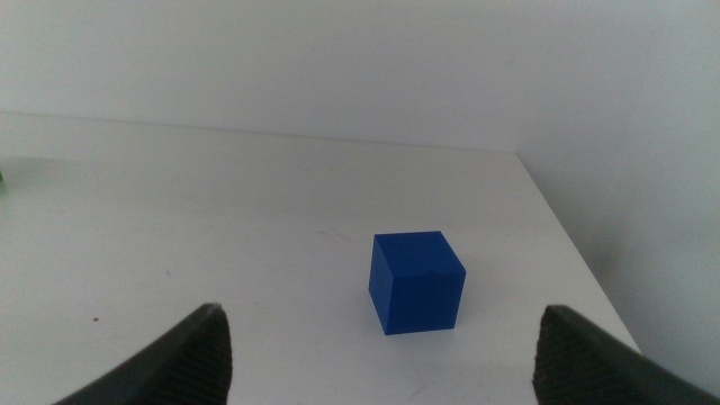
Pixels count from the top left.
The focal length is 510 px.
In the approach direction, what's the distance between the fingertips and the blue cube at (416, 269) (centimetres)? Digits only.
19.6
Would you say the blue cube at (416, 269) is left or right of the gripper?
right
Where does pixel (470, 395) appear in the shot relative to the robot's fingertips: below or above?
below
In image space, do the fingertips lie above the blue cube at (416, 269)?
no
